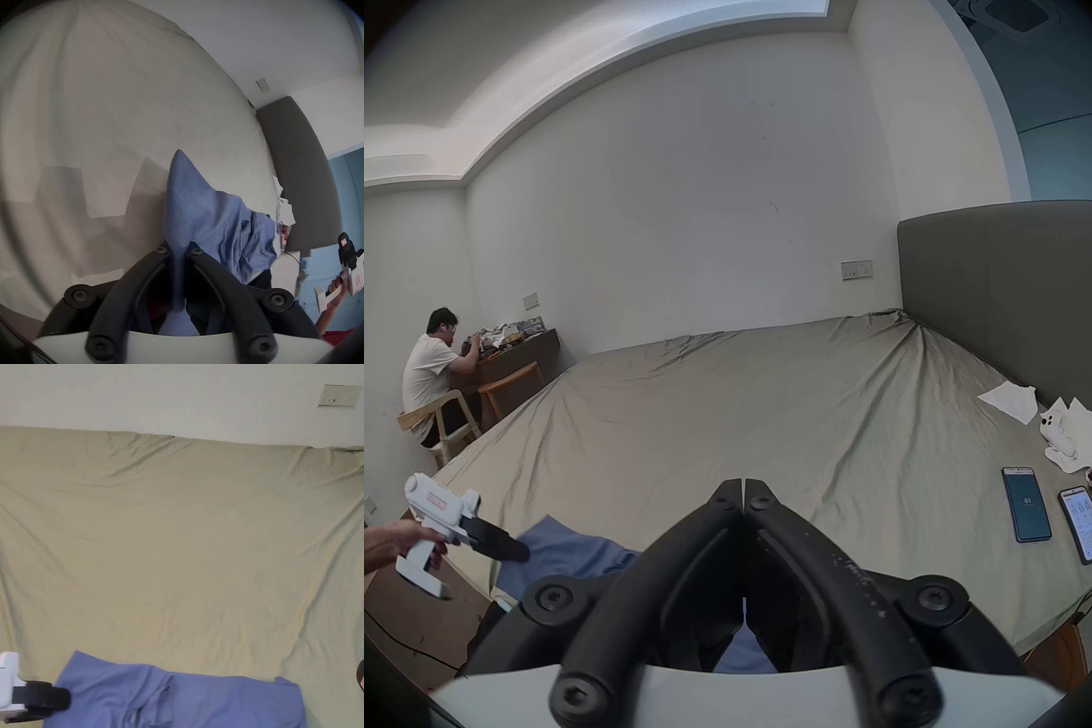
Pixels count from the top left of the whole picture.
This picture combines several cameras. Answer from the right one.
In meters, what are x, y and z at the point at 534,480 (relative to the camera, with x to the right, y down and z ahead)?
(-0.518, 0.305, 0.575)

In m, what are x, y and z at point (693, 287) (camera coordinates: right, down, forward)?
(-0.200, -0.428, 1.494)

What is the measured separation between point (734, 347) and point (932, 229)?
3.319 ft

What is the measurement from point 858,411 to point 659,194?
145.6cm

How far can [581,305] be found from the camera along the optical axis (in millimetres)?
1655

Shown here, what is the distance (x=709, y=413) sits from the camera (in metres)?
0.765

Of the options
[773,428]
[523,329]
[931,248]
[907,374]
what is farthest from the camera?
[523,329]

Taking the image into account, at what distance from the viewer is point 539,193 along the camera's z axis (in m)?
1.394

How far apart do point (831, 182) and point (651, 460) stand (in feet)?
4.802

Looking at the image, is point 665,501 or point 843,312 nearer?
point 665,501

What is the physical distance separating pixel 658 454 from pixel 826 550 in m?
0.620

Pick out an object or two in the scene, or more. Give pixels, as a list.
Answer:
- headboard [1037, 303]

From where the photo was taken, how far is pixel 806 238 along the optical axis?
1293mm

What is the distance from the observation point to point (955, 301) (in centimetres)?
76.2

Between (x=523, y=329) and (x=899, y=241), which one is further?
(x=523, y=329)

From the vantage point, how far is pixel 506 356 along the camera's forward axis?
4.467 feet

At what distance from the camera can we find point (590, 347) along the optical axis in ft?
5.770

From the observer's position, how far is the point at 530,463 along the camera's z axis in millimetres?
648
